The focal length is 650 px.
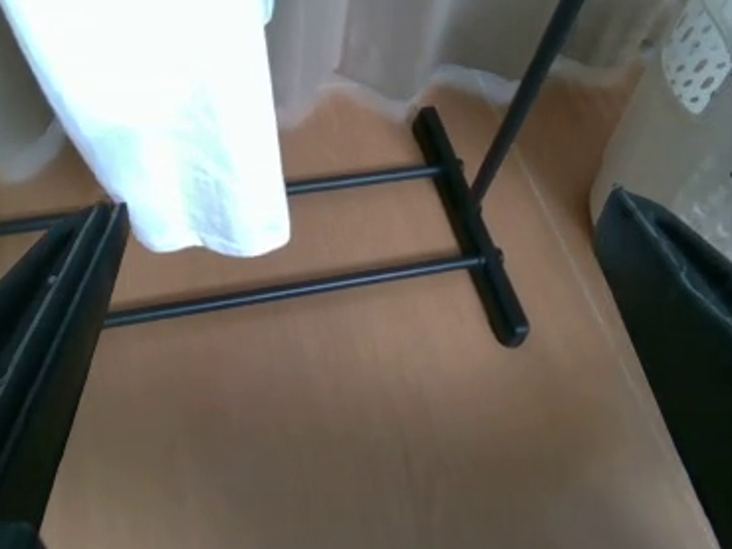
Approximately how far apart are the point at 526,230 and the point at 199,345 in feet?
1.648

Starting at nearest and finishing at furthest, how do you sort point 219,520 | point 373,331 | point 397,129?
point 219,520 < point 373,331 < point 397,129

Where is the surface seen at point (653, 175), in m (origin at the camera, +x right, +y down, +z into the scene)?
(0.345, -0.121, 0.810)

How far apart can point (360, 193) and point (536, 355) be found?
0.339m

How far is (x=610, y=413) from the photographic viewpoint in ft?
2.781

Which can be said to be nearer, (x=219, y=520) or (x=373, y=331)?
(x=219, y=520)

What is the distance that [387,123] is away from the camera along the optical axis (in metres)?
1.056

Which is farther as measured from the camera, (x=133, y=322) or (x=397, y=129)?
(x=397, y=129)

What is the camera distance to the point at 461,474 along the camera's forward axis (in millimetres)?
781

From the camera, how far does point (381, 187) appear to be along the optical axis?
3.239 feet

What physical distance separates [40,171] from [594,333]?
81.9cm

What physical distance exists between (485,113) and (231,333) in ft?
1.883

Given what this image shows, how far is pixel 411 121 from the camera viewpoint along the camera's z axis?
1.064 m

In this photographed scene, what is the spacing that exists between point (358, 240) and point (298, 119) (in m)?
0.241

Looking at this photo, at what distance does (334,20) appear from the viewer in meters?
0.925

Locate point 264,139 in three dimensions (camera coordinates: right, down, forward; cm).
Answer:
(-7.0, -9.3, 43.9)

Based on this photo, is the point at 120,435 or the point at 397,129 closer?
the point at 120,435

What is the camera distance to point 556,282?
940 millimetres

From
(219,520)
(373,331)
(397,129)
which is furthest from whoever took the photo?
(397,129)

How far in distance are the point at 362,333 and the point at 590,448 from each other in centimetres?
31.0

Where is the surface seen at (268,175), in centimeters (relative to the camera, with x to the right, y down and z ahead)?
(-7.2, -7.3, 47.0)

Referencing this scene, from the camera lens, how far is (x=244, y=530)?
2.342 ft

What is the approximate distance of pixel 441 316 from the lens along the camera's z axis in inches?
34.91
